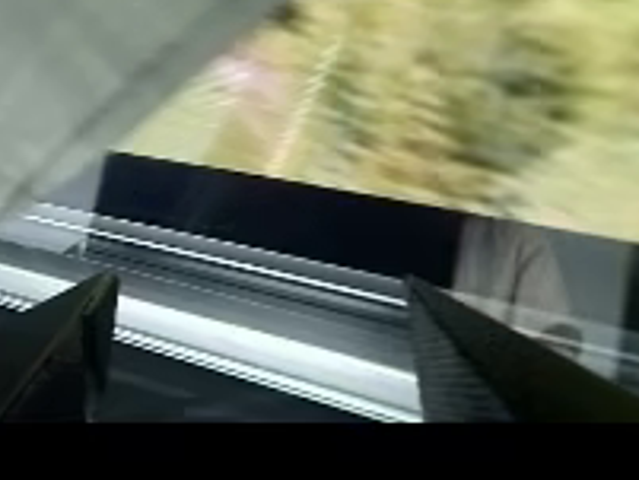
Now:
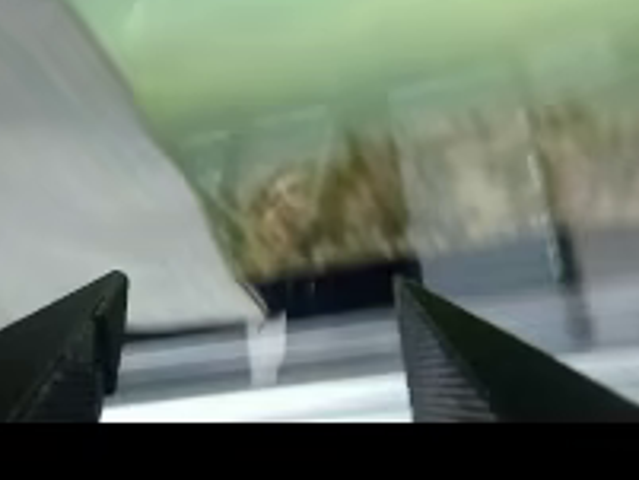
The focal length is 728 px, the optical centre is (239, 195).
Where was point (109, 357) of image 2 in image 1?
on the gripper
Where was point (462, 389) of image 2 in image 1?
on the gripper
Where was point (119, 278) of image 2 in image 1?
on the gripper
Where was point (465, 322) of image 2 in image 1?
on the gripper
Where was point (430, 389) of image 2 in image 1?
on the gripper
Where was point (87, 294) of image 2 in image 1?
on the gripper
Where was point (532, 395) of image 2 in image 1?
on the gripper
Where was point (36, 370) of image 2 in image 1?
on the gripper
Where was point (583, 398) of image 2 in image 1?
on the gripper
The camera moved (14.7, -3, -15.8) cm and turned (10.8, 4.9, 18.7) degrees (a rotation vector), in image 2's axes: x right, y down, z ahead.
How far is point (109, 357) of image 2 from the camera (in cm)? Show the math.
Match in image 1: it moves with the camera, so can't triangulate
Depth by eye ≈ 15.4 cm
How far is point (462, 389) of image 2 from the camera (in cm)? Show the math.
Match in image 1: it moves with the camera, so can't triangulate
Depth by eye ≈ 12.6 cm
